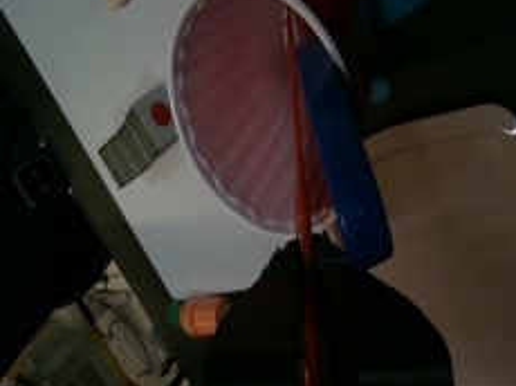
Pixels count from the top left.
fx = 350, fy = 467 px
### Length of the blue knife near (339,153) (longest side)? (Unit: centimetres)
Somewhere around 8 centimetres.

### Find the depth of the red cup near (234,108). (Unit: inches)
The depth is 8 inches.

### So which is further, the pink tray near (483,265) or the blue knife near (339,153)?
That would be the pink tray.

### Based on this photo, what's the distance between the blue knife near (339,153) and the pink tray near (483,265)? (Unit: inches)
I get 8 inches.

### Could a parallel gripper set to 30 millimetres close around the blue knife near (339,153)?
Yep.

